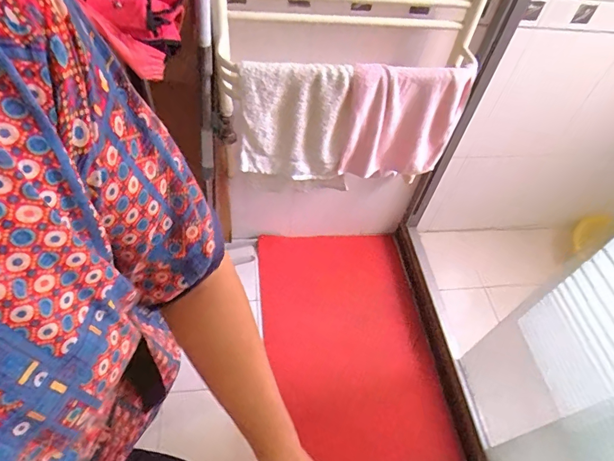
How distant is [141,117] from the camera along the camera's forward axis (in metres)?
0.257

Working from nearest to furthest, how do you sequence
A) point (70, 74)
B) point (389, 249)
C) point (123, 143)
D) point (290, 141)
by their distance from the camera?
point (70, 74) < point (123, 143) < point (290, 141) < point (389, 249)

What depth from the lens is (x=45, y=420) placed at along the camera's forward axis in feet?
0.757

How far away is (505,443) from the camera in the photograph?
110.3 cm

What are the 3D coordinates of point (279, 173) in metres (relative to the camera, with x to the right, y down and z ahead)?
(-0.078, -0.162, 1.128)

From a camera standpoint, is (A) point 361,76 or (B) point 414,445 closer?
(A) point 361,76

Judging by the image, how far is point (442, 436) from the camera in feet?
4.132

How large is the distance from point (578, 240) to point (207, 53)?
1.441 m

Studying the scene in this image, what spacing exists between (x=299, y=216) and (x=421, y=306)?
0.627m

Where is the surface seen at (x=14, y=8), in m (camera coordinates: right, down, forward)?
(-0.127, -0.096, 0.173)

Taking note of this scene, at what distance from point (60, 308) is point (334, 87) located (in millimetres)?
811

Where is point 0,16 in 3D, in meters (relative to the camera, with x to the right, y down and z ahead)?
(-0.130, -0.090, 0.170)

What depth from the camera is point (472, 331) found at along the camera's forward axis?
158.6 cm

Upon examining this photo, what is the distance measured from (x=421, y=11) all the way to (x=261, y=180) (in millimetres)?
601

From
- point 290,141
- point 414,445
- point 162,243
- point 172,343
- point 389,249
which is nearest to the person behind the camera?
point 162,243

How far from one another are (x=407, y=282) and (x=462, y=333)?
34.6 centimetres

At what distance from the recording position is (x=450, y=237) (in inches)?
65.20

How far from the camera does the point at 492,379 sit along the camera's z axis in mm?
1163

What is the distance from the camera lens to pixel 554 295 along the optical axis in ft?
2.912

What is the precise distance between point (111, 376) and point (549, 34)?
1244 millimetres

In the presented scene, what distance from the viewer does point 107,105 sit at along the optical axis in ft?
0.760

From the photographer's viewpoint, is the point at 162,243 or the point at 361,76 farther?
the point at 361,76
